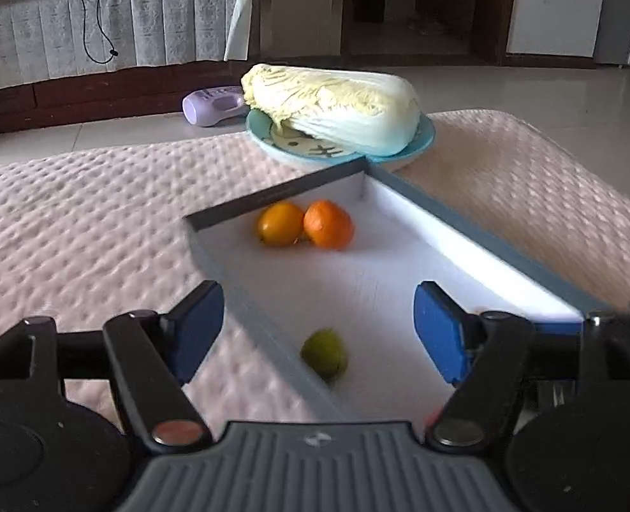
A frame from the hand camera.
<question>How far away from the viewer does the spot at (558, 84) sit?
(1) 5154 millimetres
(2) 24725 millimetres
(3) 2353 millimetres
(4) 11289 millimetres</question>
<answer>3</answer>
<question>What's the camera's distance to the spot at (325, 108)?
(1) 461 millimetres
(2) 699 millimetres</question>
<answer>1</answer>
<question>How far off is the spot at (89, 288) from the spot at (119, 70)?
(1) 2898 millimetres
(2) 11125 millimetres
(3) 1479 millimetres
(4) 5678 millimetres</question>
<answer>3</answer>
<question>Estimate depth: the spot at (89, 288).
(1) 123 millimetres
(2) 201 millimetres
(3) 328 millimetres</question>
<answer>3</answer>
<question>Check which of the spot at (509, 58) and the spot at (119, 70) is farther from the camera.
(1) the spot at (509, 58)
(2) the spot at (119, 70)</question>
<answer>1</answer>
